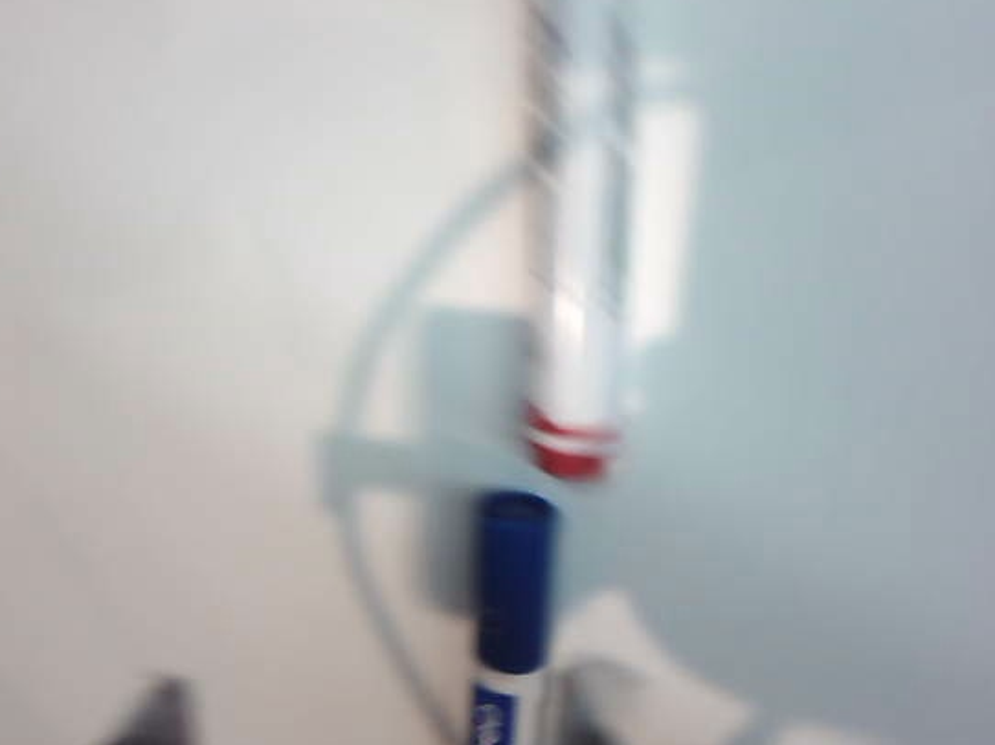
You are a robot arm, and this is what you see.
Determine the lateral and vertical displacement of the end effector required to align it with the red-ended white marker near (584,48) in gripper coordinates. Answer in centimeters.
right 2.7 and up 5.6
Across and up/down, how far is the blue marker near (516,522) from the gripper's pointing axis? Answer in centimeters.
right 2.0 and down 2.1
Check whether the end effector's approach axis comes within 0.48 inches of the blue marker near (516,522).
no
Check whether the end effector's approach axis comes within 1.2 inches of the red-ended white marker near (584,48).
no
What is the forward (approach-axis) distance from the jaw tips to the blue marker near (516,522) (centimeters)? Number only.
4.9
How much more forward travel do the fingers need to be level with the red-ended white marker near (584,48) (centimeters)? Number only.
6.7
